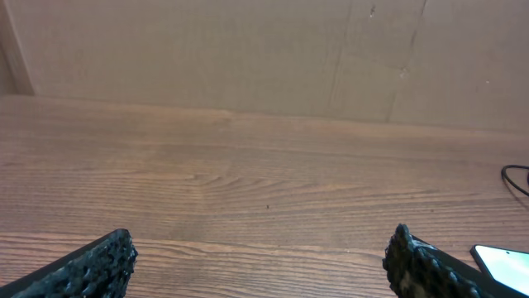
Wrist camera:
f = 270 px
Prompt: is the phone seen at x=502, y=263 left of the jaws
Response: no

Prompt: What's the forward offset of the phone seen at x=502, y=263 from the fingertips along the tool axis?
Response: 0.139 m more.

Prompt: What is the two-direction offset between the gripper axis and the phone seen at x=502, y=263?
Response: Go 0.263 m right and 0.171 m down.

